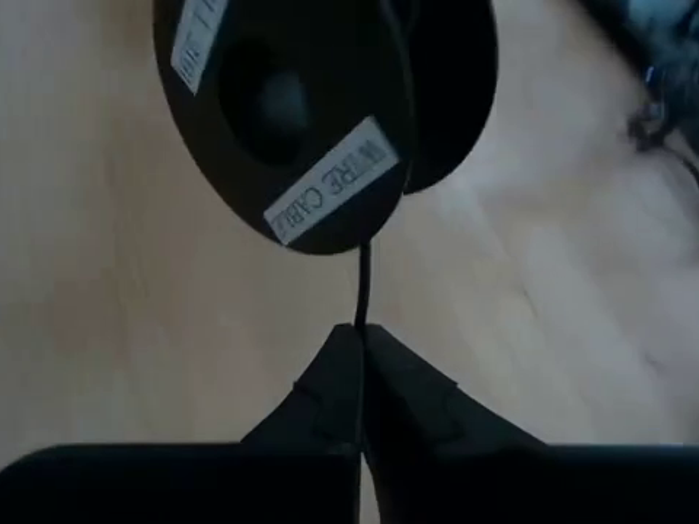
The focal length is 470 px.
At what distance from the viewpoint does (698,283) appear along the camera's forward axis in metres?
0.267

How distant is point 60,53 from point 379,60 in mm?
178

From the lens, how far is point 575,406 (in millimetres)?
198

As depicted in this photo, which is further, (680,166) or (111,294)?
(680,166)

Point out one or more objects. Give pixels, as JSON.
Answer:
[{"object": "thin cable", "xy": [363, 297]}]

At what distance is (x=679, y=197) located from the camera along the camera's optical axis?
0.299 metres

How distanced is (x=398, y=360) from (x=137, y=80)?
0.569ft

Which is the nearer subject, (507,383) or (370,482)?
(370,482)

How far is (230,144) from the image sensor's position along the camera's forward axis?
0.305 feet

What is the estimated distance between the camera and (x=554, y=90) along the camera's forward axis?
1.006 feet

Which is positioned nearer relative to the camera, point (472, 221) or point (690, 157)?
point (472, 221)

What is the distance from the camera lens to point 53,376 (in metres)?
0.133

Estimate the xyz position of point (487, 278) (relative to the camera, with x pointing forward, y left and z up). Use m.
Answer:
(0.213, -0.060, -0.007)

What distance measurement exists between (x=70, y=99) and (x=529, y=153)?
225mm

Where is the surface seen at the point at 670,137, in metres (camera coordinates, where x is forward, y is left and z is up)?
(0.330, -0.212, 0.083)

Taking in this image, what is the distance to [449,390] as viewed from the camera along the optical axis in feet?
0.243

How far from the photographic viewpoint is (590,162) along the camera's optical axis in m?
0.284
